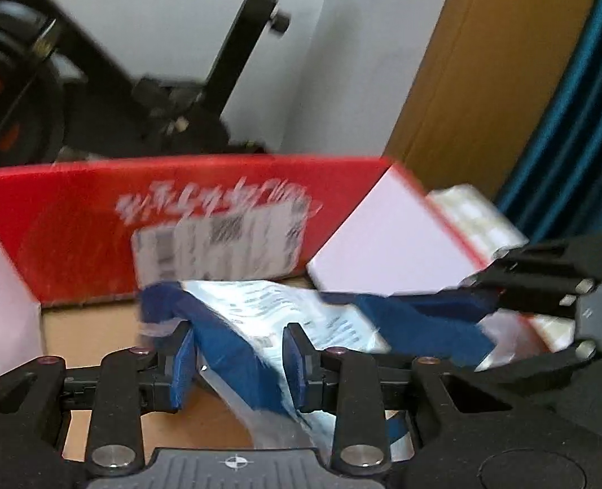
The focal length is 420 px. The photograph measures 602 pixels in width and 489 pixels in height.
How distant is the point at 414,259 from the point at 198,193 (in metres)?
0.161

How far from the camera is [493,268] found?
202 mm

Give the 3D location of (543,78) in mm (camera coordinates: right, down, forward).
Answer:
(491, -315, 689)

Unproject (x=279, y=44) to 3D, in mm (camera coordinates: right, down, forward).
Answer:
(-49, -583, 1140)

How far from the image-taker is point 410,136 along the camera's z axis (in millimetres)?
740

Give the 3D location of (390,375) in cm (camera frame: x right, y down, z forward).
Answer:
(2.2, 3.1, 9.5)

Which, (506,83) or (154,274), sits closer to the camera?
(154,274)

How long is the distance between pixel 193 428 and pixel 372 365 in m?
0.191

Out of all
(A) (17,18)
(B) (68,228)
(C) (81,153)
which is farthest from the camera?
(C) (81,153)

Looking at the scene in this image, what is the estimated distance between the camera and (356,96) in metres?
0.964

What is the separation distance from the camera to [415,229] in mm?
309

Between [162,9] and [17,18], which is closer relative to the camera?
[17,18]

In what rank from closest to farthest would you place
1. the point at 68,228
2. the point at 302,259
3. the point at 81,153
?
the point at 68,228, the point at 302,259, the point at 81,153

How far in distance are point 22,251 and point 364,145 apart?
0.807 m

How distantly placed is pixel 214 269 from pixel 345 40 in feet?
2.944

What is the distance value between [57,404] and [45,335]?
0.726 ft

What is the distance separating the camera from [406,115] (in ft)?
2.446

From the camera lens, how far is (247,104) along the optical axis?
1251 mm

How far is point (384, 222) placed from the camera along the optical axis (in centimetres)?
32.8

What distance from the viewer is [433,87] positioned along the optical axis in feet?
2.210

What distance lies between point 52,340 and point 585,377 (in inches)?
11.86

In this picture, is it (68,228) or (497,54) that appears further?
(497,54)

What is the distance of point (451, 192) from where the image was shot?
62.6 cm
